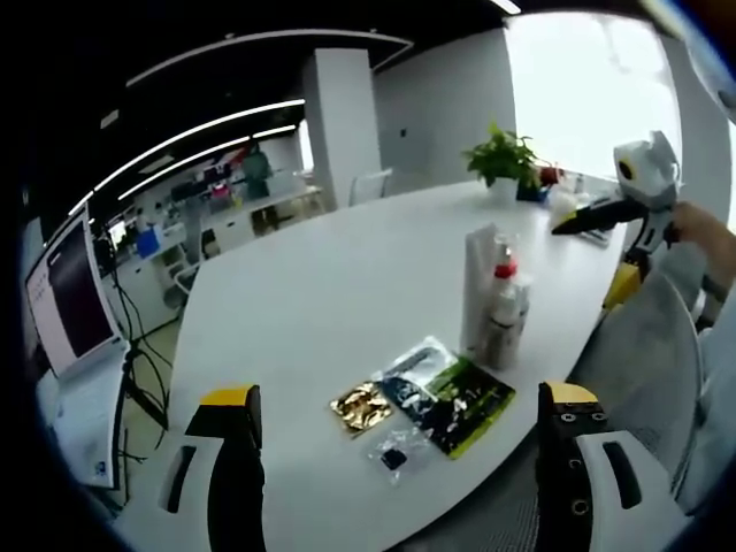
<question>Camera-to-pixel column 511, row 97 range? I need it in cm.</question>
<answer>165.2 cm</answer>
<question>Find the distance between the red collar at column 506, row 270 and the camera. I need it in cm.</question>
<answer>26.8 cm</answer>
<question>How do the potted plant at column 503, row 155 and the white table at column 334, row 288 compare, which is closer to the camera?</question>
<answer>The white table</answer>
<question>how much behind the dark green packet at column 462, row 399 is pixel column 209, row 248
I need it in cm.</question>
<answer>209.0 cm</answer>
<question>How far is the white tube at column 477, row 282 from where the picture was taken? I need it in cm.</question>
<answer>24.2 cm</answer>
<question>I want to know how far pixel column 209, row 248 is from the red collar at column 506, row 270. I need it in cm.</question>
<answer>316.9 cm</answer>
